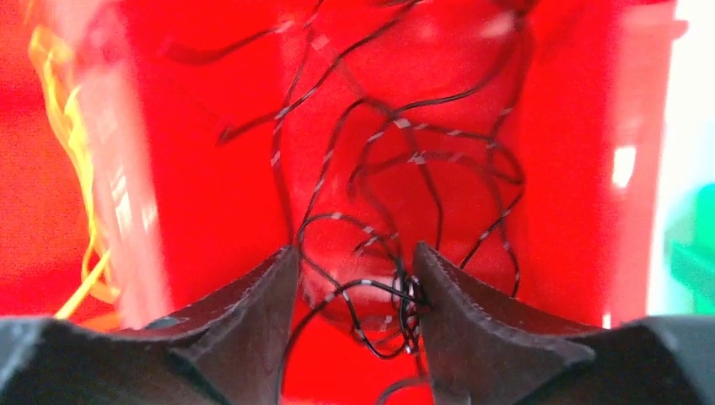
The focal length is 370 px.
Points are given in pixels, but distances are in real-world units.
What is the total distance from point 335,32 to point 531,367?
0.133 meters

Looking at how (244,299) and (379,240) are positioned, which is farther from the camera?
(379,240)

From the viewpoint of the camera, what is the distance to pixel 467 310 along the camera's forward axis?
0.078m

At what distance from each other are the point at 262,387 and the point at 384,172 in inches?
3.75

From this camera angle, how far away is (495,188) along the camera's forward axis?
14.6 centimetres

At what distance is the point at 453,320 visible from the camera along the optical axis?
0.088m

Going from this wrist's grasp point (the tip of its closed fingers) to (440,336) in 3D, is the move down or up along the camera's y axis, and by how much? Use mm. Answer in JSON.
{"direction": "down", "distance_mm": 20}

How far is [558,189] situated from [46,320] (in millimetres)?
151

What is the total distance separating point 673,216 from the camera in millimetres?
126

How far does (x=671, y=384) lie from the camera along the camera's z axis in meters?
0.031

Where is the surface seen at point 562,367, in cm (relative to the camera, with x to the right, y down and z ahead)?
(2.7, 2.2, 4.6)

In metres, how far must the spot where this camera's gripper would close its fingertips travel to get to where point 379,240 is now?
0.018

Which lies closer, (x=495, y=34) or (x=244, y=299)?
(x=244, y=299)

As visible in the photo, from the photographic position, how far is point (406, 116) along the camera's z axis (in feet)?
0.484

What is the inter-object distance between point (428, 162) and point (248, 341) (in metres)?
0.100

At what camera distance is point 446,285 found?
0.095 m

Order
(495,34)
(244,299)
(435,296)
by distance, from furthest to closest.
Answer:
(495,34), (435,296), (244,299)

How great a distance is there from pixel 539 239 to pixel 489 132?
4.7 cm

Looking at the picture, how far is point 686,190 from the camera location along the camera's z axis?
12.3 centimetres

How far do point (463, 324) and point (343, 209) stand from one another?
0.093 m

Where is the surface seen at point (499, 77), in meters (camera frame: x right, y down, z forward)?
(0.054, -0.046, 0.134)

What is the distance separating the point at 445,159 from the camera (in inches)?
5.85

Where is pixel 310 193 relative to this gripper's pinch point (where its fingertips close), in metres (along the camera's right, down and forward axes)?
(-0.019, -0.021, 0.015)

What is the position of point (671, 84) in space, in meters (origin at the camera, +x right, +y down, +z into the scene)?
(0.106, -0.038, 0.120)

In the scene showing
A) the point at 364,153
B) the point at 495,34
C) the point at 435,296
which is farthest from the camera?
the point at 364,153

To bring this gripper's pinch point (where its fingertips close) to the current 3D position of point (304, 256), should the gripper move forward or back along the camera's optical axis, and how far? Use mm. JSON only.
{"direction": "forward", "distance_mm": 22}

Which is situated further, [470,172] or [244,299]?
[470,172]
